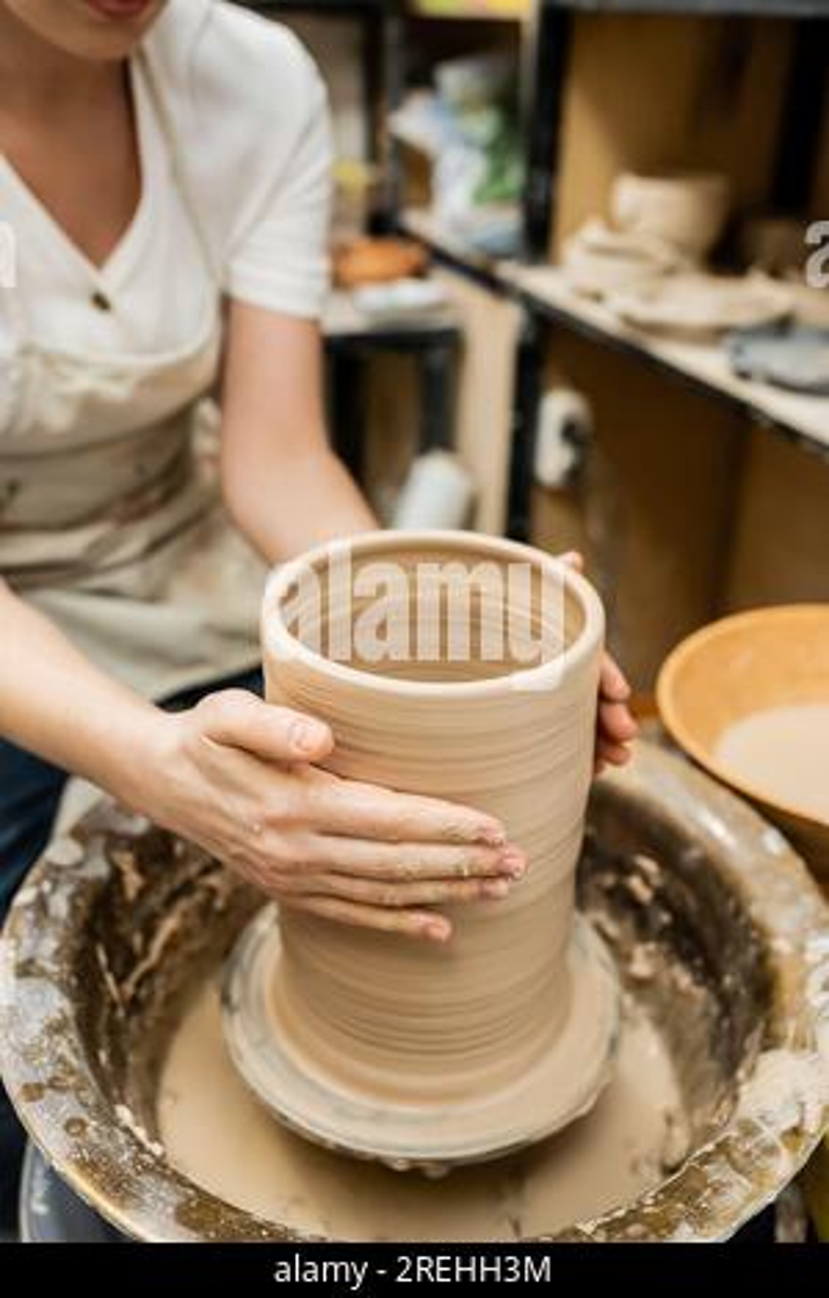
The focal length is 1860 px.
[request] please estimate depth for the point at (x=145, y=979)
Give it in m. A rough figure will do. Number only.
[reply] 1.04
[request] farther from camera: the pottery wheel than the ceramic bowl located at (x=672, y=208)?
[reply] No
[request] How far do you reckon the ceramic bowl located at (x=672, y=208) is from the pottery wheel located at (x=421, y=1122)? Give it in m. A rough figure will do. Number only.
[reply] 0.93
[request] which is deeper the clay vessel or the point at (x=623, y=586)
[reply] point at (x=623, y=586)
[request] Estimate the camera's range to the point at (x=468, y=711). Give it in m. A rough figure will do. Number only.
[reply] 0.86
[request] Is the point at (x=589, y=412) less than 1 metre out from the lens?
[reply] No
